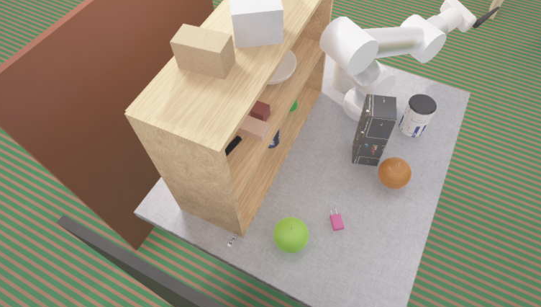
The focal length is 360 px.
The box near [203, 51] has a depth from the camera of 602 mm.
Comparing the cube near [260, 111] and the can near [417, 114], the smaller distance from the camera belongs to the cube.
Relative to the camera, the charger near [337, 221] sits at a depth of 885 mm.
